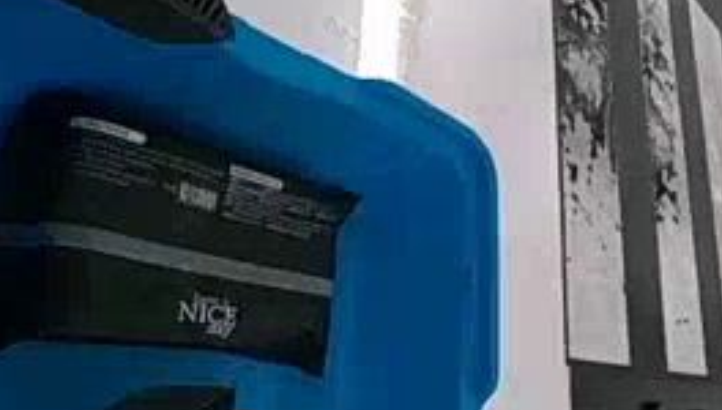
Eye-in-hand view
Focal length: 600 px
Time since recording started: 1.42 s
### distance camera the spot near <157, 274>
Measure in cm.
22 cm

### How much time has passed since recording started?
1.42 s

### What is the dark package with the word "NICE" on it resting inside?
A blue container

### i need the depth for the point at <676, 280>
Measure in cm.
236 cm

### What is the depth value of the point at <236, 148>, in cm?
27 cm

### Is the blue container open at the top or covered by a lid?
The blue container is open at the top.

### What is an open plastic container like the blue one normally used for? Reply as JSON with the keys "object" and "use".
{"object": "blue plastic container", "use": "holding or storing items"}

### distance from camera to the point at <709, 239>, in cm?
272 cm

